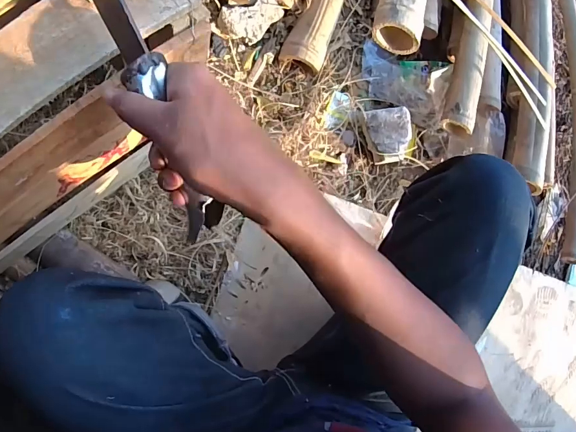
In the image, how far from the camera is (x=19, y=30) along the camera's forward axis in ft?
0.79

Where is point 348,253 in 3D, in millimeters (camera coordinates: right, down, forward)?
(37, 22, 235)

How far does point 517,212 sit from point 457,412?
19.1cm

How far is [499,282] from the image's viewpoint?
1.229ft

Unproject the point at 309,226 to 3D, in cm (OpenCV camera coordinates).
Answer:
(1.2, 0.6, 22.5)

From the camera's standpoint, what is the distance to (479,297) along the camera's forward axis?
1.216 feet

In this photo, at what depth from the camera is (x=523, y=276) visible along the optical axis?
81.7 centimetres

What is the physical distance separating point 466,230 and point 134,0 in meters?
0.36

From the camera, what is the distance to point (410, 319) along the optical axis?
0.25 m

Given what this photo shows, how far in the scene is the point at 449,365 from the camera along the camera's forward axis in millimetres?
257

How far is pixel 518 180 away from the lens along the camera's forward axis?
34.6 cm

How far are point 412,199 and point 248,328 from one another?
40.6 cm

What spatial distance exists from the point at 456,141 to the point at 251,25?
0.48 meters

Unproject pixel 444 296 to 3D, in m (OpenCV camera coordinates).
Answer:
(0.159, 0.080, 0.369)

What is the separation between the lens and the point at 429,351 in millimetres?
255

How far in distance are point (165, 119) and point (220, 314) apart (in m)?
0.51

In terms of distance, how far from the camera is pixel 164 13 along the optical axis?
0.28 metres

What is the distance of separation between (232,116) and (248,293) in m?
0.50
